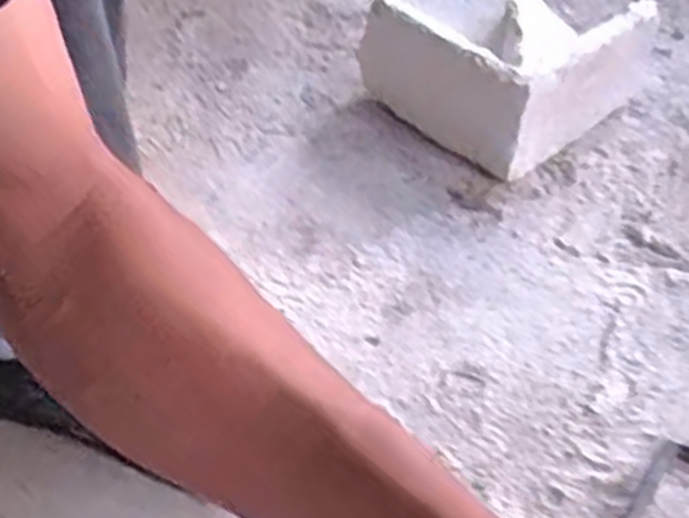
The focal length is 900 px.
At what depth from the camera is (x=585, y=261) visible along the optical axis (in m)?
0.699

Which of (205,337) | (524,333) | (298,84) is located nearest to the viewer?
(205,337)

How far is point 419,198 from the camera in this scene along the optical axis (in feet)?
2.401

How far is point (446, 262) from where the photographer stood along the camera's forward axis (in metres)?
0.686

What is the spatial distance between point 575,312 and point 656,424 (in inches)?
3.92

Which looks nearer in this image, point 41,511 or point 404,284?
point 41,511

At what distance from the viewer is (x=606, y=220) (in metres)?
0.736

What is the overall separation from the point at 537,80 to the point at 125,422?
0.475 m

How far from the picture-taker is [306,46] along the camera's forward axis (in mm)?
877

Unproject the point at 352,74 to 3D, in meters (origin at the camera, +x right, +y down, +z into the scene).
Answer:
(0.008, -0.173, 0.844)

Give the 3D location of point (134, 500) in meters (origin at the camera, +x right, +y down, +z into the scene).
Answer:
(-0.128, 0.147, 0.545)

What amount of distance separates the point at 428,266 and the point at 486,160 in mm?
120

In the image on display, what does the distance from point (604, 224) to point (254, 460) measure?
1.690 ft

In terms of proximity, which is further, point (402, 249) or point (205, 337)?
point (402, 249)

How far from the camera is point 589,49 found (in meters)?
0.716

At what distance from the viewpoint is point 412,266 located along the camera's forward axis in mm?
679

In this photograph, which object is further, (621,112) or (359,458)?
(621,112)

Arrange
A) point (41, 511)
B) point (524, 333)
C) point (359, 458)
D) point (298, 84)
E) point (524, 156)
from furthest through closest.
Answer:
point (298, 84) > point (524, 156) > point (524, 333) > point (41, 511) > point (359, 458)

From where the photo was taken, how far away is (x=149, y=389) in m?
0.304

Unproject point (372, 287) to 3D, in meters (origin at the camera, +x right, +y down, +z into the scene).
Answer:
(0.021, 0.021, 0.658)

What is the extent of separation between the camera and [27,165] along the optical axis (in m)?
0.307

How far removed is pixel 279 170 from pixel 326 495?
0.499 m

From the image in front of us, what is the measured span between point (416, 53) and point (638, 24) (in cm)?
18.9
